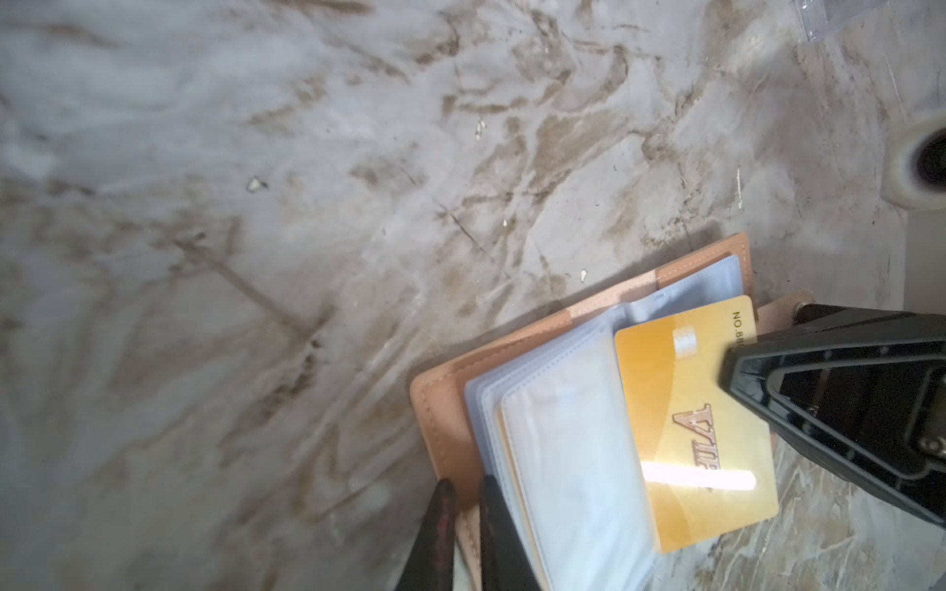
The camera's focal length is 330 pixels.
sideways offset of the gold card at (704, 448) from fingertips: 9.2cm right
